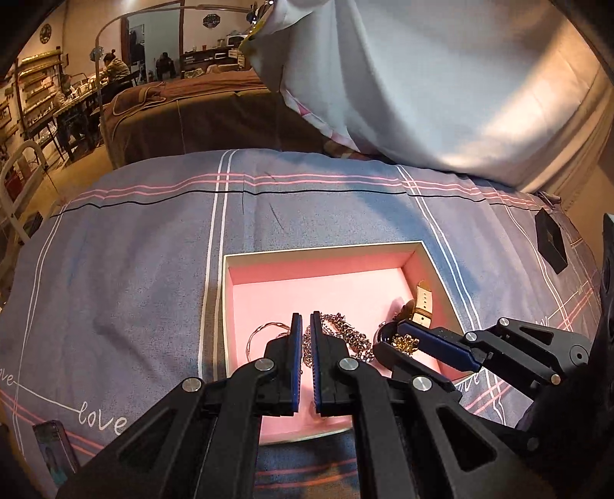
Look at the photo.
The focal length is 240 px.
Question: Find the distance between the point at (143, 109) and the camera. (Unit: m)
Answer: Around 0.636 m.

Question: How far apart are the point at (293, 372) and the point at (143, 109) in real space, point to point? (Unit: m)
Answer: Around 1.077 m.

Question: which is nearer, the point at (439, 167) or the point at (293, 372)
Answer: The point at (293, 372).

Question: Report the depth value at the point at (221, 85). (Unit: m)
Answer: Around 0.777 m.

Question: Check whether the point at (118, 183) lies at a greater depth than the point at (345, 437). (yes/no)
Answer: Yes.

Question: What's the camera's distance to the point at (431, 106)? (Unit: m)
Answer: Around 0.325 m.

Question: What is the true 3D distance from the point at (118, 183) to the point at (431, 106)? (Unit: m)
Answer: Around 0.563 m.

